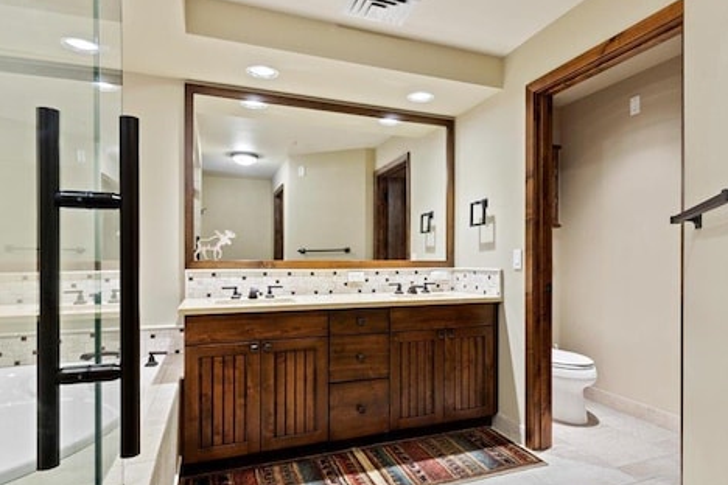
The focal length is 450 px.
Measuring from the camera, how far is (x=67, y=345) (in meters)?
0.91

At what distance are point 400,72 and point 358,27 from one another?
0.32 m

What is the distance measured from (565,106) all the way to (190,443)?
353cm

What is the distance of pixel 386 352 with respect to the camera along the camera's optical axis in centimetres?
252

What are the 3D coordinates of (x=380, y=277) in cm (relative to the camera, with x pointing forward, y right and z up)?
(315, 12, -25)

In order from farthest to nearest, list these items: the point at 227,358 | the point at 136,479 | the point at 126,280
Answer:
1. the point at 227,358
2. the point at 136,479
3. the point at 126,280

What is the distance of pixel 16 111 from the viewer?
1.43 metres

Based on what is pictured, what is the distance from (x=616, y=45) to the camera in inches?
79.5

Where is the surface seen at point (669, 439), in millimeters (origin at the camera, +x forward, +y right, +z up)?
(2529, 1838, -1182)

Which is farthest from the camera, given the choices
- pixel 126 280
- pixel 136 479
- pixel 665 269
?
pixel 665 269

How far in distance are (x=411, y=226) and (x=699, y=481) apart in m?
2.25

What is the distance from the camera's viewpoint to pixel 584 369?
273cm

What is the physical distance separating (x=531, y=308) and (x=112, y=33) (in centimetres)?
222

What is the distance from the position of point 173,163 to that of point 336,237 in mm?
1073

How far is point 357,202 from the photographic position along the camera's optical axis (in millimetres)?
3185

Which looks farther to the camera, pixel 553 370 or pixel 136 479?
pixel 553 370

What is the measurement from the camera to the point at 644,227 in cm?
291

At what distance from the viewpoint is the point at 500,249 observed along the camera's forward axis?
278 cm

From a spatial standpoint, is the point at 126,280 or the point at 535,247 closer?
the point at 126,280

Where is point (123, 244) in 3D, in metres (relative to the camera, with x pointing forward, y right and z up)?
(0.83, -0.42, -0.01)

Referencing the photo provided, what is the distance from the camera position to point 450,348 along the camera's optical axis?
267cm

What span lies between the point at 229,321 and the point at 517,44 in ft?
7.30

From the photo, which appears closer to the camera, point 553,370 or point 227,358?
point 227,358
